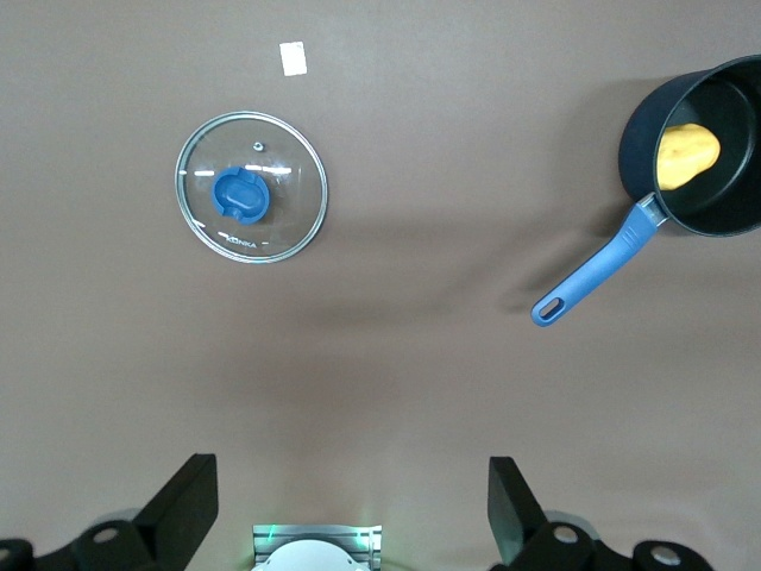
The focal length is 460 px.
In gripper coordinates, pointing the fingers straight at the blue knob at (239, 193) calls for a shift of 14 cm left and 13 cm up.
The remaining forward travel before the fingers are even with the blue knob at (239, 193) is 32 cm.
